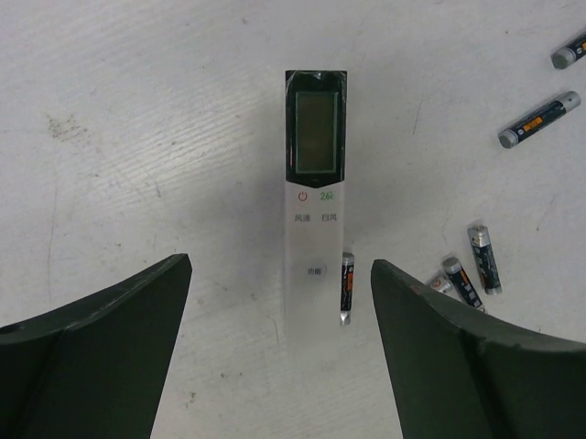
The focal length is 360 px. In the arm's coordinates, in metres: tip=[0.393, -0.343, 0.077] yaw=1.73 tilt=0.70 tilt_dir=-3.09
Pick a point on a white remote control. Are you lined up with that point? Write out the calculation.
White remote control: at (315, 229)
Going straight down, the gripper lands at: (274, 234)
Error right in the picture ≈ 0.019 m
Error up in the picture ≈ 0.008 m
Picture right, in the arm's axes = (cos(yaw), sin(yaw)) = (cos(1.73), sin(1.73)) = (-0.159, 0.987)
Picture up, in the arm's axes = (-sin(yaw), cos(yaw)) = (-0.987, -0.159)
Move = error right × picture right + error up × picture up = 0.019 × (-0.159, 0.987) + 0.008 × (-0.987, -0.159) = (-0.011, 0.017) m
New position = tip + move = (0.393, -0.343) + (-0.011, 0.017) = (0.382, -0.326) m
Distance to move = √((-0.011)² + 0.017²) = 0.02025 m
Lined up (within 0.02 m)? 0.02025 ≥ 0.02, so no
